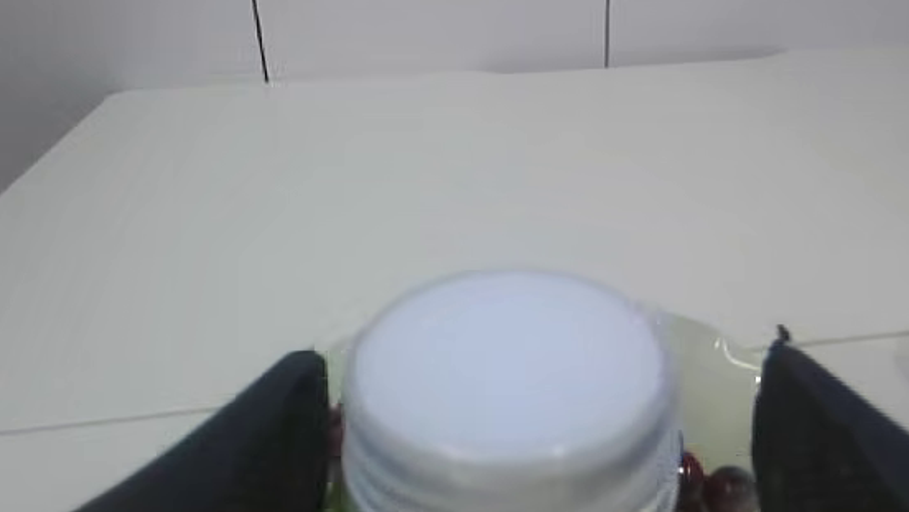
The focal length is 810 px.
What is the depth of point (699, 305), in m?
0.48
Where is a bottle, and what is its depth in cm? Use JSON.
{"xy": [512, 440], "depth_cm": 8.5}
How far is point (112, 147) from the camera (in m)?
0.76
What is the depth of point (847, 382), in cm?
41.4
